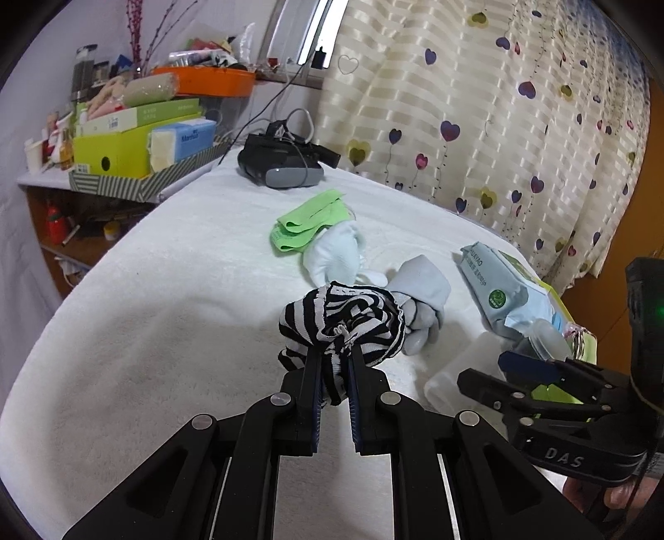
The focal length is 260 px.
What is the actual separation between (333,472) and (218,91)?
2.373ft

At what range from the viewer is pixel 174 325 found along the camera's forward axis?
0.161 m

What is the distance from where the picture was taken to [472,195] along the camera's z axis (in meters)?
0.696

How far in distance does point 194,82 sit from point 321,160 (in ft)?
1.354

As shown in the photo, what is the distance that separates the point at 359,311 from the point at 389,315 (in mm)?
18

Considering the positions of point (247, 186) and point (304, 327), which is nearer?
point (304, 327)

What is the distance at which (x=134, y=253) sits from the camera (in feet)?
0.644

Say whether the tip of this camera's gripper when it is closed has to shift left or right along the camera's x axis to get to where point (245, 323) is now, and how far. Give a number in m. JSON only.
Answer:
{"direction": "left", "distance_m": 0.065}

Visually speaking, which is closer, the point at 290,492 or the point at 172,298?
the point at 290,492

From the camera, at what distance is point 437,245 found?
0.392m

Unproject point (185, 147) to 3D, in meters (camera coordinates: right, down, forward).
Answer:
(-0.243, -0.224, 0.333)

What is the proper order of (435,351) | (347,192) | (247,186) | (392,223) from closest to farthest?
(435,351)
(247,186)
(392,223)
(347,192)

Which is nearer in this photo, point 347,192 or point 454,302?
point 454,302

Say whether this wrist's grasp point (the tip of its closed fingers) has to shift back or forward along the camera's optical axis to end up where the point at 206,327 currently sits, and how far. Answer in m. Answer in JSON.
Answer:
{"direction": "forward", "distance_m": 0.040}

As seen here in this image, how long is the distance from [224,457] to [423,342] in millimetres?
181

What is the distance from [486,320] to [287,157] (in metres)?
0.367

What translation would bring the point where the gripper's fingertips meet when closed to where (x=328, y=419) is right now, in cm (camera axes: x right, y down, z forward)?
(-0.2, 5.2, 1.6)

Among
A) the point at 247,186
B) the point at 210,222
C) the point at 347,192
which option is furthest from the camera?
the point at 347,192

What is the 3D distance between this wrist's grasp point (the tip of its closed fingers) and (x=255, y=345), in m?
0.069

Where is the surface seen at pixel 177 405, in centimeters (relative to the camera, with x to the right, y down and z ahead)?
(-9.3, 7.4, 12.2)

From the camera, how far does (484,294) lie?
284mm

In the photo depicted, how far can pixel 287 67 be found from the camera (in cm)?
56.4

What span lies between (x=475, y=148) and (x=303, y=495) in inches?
31.93

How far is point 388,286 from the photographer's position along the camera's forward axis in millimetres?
217

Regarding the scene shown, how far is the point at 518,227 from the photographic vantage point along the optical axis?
0.792m

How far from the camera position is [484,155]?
1.971 feet

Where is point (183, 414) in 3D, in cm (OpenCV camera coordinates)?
(-8.8, 7.9, 11.9)
